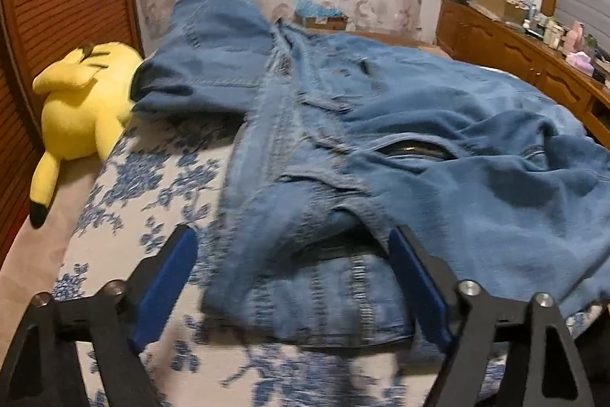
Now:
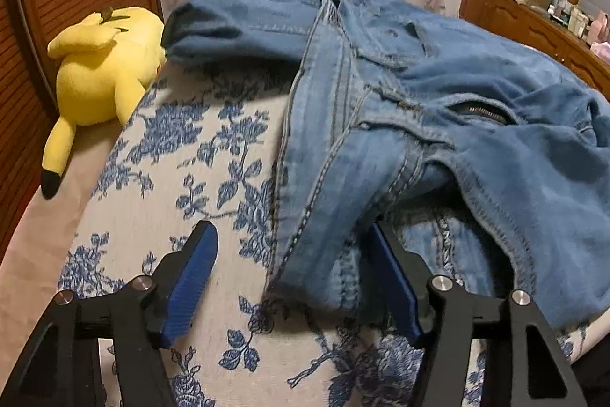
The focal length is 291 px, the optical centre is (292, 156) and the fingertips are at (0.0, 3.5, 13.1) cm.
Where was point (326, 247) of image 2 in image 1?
[239, 280]
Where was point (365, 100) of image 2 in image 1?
[295, 151]
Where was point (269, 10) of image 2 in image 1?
[221, 64]
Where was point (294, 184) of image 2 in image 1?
[228, 227]
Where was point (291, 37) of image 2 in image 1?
[240, 90]
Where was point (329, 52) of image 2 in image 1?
[272, 103]
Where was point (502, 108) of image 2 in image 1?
[440, 144]
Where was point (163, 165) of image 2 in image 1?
[130, 208]
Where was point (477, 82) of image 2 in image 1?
[419, 119]
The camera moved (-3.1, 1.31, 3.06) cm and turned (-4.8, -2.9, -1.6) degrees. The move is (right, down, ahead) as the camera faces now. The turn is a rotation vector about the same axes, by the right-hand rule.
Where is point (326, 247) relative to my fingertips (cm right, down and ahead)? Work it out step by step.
Match in image 1: (239, 280)
Lens distortion: too large to triangulate
Estimated depth ≈ 10.0 cm
Right of the camera ≈ 1.2 cm
Down from the camera ≈ 3.3 cm
Offset = (right, down, depth) − fingertips = (1.2, 3.3, 10.0) − (0.0, 3.5, 13.1) = (1.2, -0.2, -3.1) cm
Between the fingers? maybe
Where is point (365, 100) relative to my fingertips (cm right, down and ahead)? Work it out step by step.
Match in image 1: (295, 151)
Lens distortion: small
Without the rotation = (295, 151) rotated by (4.8, 2.9, 1.6) degrees = (310, 127)
Shift in x = 310 − 365 = -55 px
Pixels from centre = 310 − 292 = 18 px
Depth = (focal length × move right − pixels from centre × move ahead) ÷ shift = (291 × (-3.1) − 18 × 3.06) ÷ (-55) = (-902.1 − 55.08) ÷ (-55) = -957.18 ÷ (-55) = 17.4 cm
Right of the camera = (x − centre x) × depth ÷ focal length = (365 − 292) × 17.4 ÷ 291 = 4.4 cm
Down from the camera = (y − centre y) × depth ÷ focal length = (100 − 156) × 17.4 ÷ 291 = -3.3 cm
Offset = (right, down, depth) − fingertips = (4.4, -3.3, 17.4) − (0.0, 3.5, 13.1) = (4.4, -6.8, 4.3) cm
Between the fingers? no
